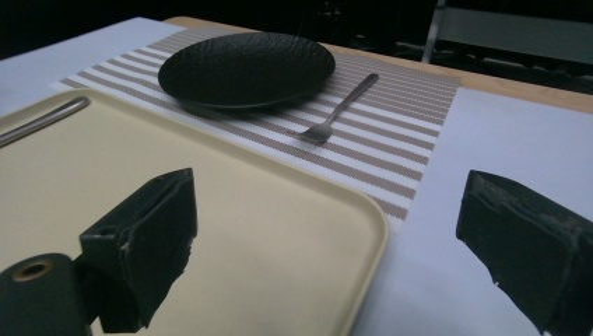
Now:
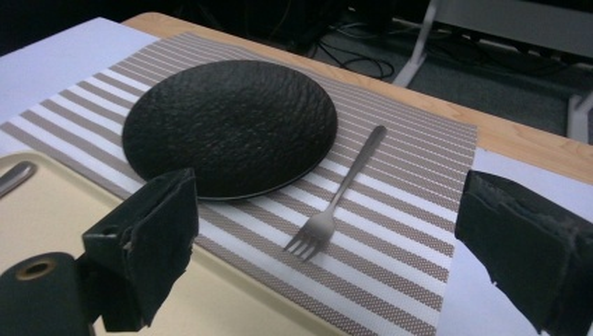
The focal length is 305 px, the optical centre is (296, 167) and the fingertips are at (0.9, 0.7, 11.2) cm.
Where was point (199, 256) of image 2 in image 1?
[219, 145]
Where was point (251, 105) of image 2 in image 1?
[263, 62]
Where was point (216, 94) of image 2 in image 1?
[234, 56]
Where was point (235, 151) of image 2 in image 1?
[249, 88]
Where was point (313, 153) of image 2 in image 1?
[312, 83]
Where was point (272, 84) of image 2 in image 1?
[281, 48]
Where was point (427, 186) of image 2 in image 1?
[413, 110]
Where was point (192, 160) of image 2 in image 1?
[214, 93]
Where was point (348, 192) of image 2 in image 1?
[343, 113]
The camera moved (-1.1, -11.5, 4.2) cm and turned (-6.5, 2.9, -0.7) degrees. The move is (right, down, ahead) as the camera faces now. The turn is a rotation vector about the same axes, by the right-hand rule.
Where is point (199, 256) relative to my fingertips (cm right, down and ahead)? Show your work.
Same point in image 1: (219, 145)
Lens distortion: small
With the camera's turn undone = (219, 145) rotated by (6.5, -2.9, 0.7) degrees = (202, 108)
Shift in y = 108 − 256 = -148 px
Pixels from centre = 108 − 167 = -59 px
Depth = (focal length × move down − pixels from centre × move ahead) ÷ shift = (305 × (-11.5) − (-59) × 4.2) ÷ (-148) = (-3507.5 − (-247.8)) ÷ (-148) = -3259.7 ÷ (-148) = 22.0 cm
Right of the camera = (x − centre x) × depth ÷ focal length = (199 − 296) × 22.0 ÷ 305 = -7.0 cm
Down from the camera = (y − centre y) × depth ÷ focal length = (256 − 167) × 22.0 ÷ 305 = 6.4 cm
From the fingertips = (right, down, depth) − fingertips = (-7.0, 6.4, 22.0) − (0.9, 0.7, 11.2) = (-7.9, 5.7, 10.8) cm
Between the fingers? no
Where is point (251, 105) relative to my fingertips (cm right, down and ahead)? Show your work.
Same point in image 1: (263, 62)
Lens distortion: small
With the camera's turn undone = (263, 62) rotated by (6.5, -2.9, 0.7) degrees = (247, 20)
Shift in y = 20 − 105 = -85 px
Pixels from centre = 20 − 167 = -147 px
Depth = (focal length × move down − pixels from centre × move ahead) ÷ shift = (305 × (-11.5) − (-147) × 4.2) ÷ (-85) = (-3507.5 − (-617.4)) ÷ (-85) = -2890.1 ÷ (-85) = 34.0 cm
Right of the camera = (x − centre x) × depth ÷ focal length = (251 − 296) × 34.0 ÷ 305 = -5.0 cm
Down from the camera = (y − centre y) × depth ÷ focal length = (105 − 167) × 34.0 ÷ 305 = -6.9 cm
From the fingertips = (right, down, depth) − fingertips = (-5.0, -6.9, 34.0) − (0.9, 0.7, 11.2) = (-5.9, -7.6, 22.8) cm
Between the fingers? no
